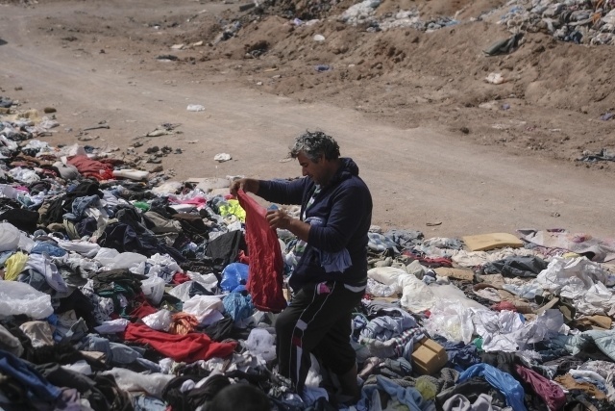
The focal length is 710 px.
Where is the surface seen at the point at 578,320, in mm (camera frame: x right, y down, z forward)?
(2318, 980, 6094)

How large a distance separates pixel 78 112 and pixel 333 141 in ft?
36.0

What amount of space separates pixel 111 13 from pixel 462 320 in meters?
22.8

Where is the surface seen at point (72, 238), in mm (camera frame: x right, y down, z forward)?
(-2158, 300, 6531)

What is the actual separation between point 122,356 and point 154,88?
12.2 meters

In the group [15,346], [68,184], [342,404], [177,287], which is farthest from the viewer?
[68,184]

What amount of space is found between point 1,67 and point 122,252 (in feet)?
45.0

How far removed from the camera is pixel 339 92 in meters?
14.8

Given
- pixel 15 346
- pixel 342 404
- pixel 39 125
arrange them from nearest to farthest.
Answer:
pixel 15 346 → pixel 342 404 → pixel 39 125

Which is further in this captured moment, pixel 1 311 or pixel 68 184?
pixel 68 184

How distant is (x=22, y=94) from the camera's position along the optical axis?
598 inches

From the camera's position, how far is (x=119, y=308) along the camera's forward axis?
4.99m

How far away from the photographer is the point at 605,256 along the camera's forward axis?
7.66 metres

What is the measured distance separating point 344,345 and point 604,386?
208 cm

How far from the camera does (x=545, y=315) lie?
18.8ft

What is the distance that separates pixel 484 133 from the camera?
39.9 feet

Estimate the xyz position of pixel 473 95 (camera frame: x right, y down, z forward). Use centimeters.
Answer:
(318, -210, 1362)

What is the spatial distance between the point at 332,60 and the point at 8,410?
14.3m

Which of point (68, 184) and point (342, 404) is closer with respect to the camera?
point (342, 404)

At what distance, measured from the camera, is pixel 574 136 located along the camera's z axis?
11703 mm

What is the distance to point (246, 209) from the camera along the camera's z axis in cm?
462

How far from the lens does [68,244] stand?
5949 millimetres

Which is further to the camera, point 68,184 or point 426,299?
point 68,184
